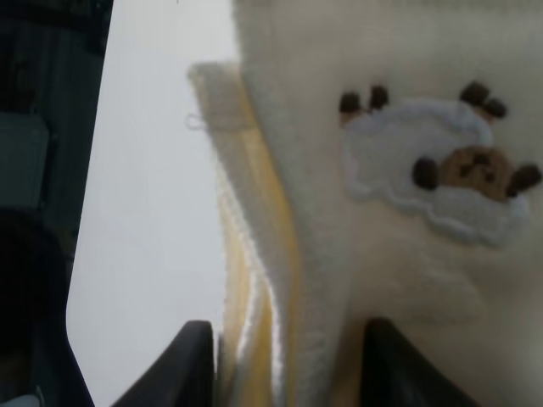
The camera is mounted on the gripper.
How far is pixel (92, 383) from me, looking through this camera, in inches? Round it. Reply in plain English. The range from the camera to pixel (92, 383) is 16 in.
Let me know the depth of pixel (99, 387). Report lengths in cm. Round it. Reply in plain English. Looking through the camera, pixel (99, 387) is about 39 cm away.
